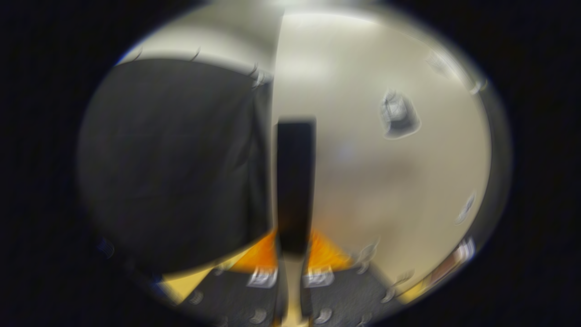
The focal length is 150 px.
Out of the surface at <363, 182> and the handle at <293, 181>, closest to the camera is the handle at <293, 181>.
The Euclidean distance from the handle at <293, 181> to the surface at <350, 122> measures 9.7 cm.
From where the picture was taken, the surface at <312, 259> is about 8.9 cm away.
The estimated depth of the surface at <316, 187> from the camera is 15.8 cm.
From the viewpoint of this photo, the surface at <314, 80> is 15.3 cm away.
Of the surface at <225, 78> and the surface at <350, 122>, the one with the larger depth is the surface at <225, 78>.
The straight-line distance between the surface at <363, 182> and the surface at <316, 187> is 5.2 cm.
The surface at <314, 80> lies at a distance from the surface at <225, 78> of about 67.0 cm.
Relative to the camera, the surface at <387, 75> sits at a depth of 12.3 cm.
